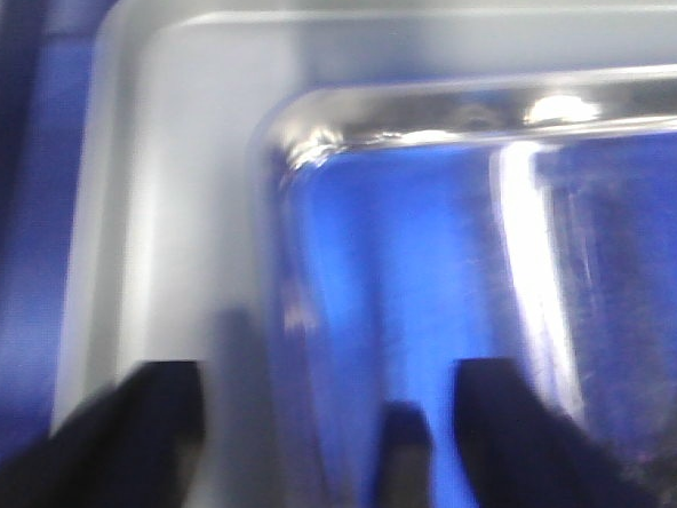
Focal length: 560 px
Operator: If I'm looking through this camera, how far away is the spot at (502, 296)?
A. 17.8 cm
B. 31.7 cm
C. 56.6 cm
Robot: A.
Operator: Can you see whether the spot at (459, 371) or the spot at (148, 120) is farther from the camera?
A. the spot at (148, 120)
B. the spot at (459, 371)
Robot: A.
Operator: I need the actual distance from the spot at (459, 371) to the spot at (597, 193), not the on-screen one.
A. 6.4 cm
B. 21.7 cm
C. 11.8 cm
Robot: C.
